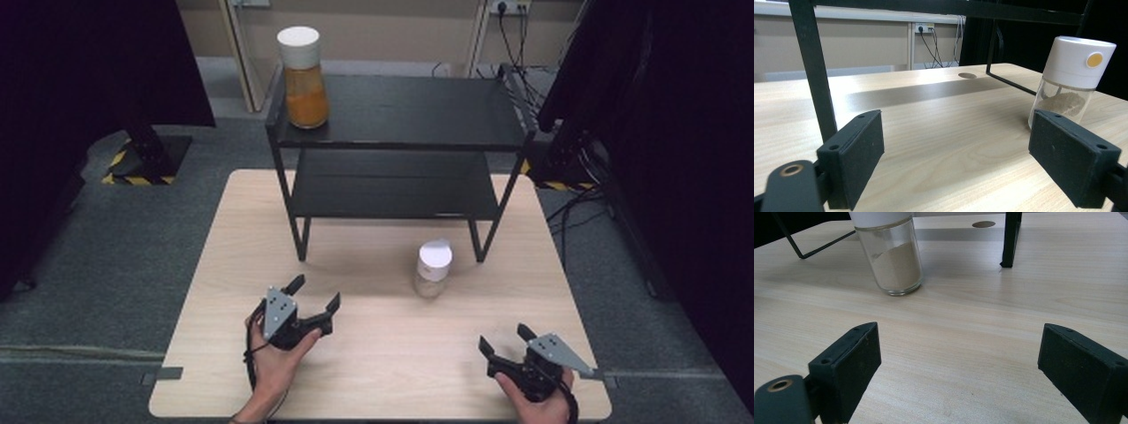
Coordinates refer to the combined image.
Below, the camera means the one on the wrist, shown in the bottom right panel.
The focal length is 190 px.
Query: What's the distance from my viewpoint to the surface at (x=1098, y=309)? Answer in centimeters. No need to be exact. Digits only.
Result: 18
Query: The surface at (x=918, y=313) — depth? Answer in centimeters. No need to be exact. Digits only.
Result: 21
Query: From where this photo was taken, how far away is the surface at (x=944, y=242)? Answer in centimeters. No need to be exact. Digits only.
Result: 36
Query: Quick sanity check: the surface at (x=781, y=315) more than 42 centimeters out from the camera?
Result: No
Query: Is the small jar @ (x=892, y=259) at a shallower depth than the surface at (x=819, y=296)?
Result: Yes
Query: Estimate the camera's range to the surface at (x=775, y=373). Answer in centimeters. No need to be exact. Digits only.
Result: 17
